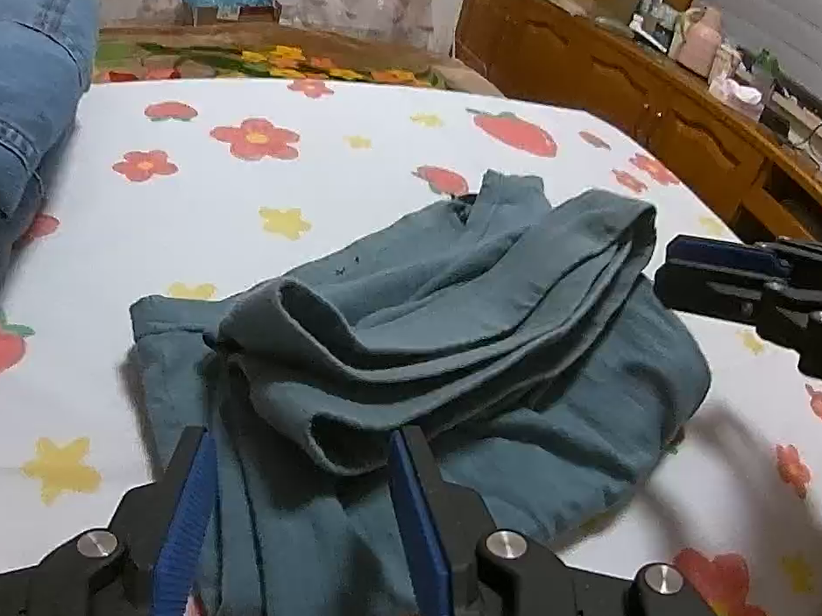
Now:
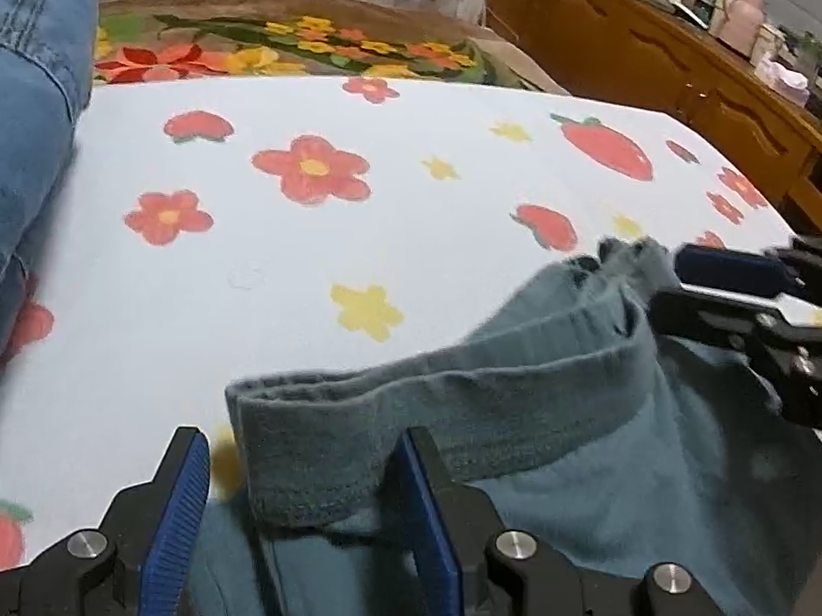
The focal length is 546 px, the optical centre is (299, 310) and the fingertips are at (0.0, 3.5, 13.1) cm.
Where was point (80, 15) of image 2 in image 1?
[88, 20]
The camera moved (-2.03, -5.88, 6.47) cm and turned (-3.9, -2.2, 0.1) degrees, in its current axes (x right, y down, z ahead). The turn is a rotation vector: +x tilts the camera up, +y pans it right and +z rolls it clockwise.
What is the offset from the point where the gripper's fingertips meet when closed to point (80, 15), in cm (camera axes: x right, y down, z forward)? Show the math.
Same point in image 1: (88, 20)
Lens distortion: too large to triangulate
Estimated depth: about 17.0 cm
Right of the camera: about -8.2 cm
Down from the camera: about -11.0 cm
Offset = (right, down, depth) - fingertips = (-8.2, -11.0, 17.0) - (0.0, 3.5, 13.1) = (-8.2, -14.5, 3.9) cm
Would closing now pinch that exact spot? no
